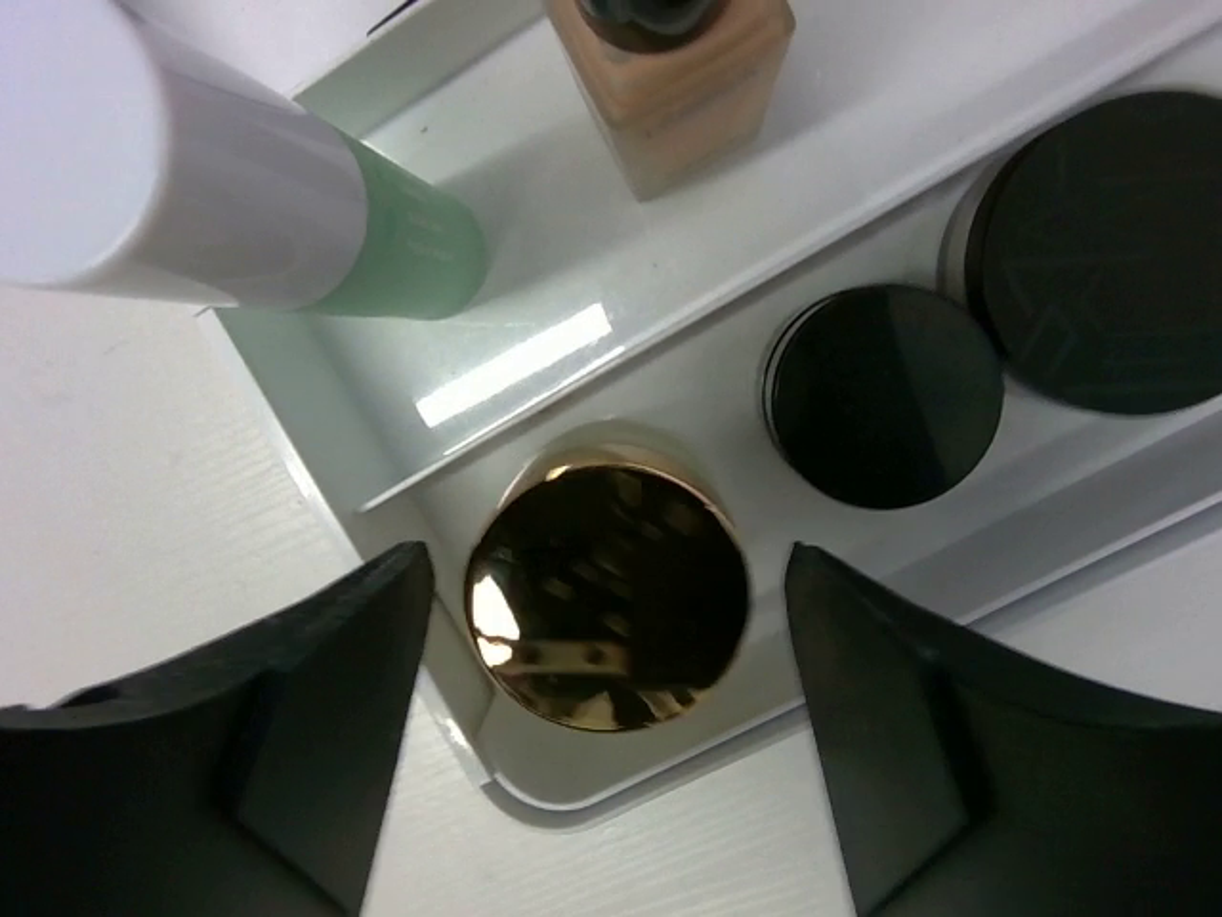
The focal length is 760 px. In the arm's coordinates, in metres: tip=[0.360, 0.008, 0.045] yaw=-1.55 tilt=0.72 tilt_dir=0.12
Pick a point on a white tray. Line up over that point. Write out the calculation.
White tray: at (902, 100)
Spot straight below the gripper: (604, 560)
Gap right in the image: about 0.064 m
Gap up in the image: about 0.096 m
Image right, in the arm's axes = (cos(yaw), sin(yaw)) = (cos(-1.55), sin(-1.55)) = (0.021, -1.000)
Image up, in the arm's axes = (-sin(yaw), cos(yaw)) = (1.000, 0.021)
Move = gap right * image right + gap up * image up = 0.064 * (0.021, -1.000) + 0.096 * (1.000, 0.021) = (0.097, -0.062) m
Target = tip + move = (0.360, 0.008) + (0.097, -0.062) = (0.457, -0.054) m
Length of the move = sqrt(0.097^2 + (-0.062)^2) = 0.115 m
Lined up before moving (within 0.02 m)? 0.115 >= 0.02, so no
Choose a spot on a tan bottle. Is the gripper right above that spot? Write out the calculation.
Tan bottle: at (676, 75)
Spot straight below the gripper: (604, 560)
Gap right in the image: about 0.015 m
Gap up in the image: about 0.081 m
Image right, in the arm's axes = (cos(yaw), sin(yaw)) = (cos(-1.55), sin(-1.55)) = (0.021, -1.000)
Image up, in the arm's axes = (-sin(yaw), cos(yaw)) = (1.000, 0.021)
Move = gap right * image right + gap up * image up = 0.015 * (0.021, -1.000) + 0.081 * (1.000, 0.021) = (0.081, -0.013) m
Target = tip + move = (0.360, 0.008) + (0.081, -0.013) = (0.441, -0.005) m
Length of the move = sqrt(0.081^2 + (-0.013)^2) = 0.082 m
Lined up (within 0.02 m)? 0.082 >= 0.02, so no
